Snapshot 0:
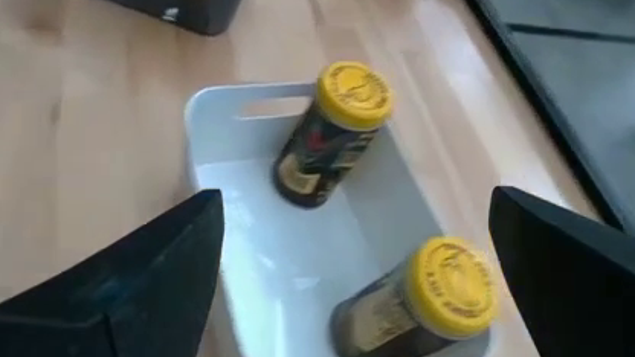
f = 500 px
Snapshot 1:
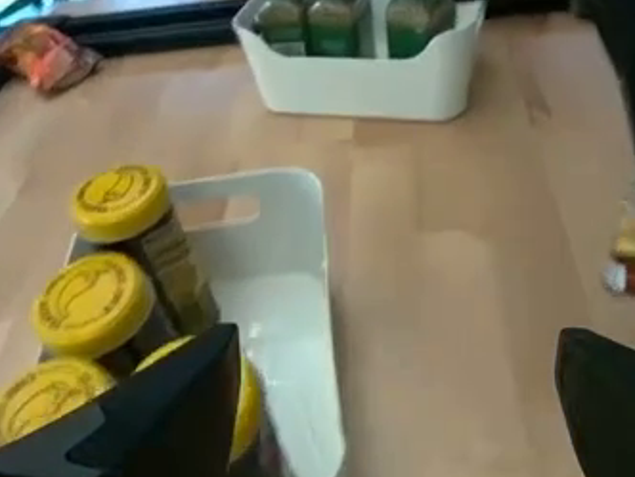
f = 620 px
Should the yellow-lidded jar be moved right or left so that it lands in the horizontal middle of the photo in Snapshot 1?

Right

